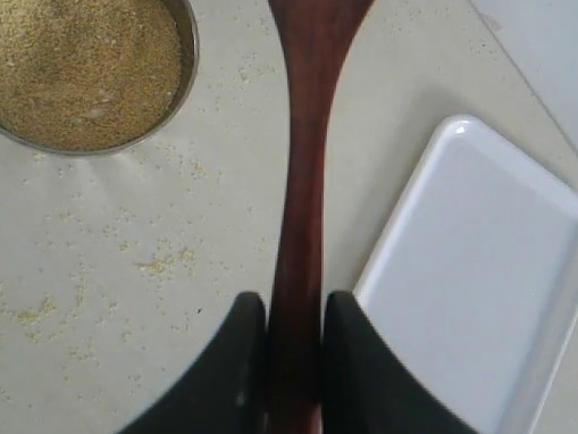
From this vantage point, how far off is the spoon near (304, 163)? -> ~0.111 m.
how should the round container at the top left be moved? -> keep it level so nothing spills
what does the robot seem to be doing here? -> it looks like it's using a spoon to scoop grainy stuff from a bowl, maybe to move it to the tray.
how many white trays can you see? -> just one
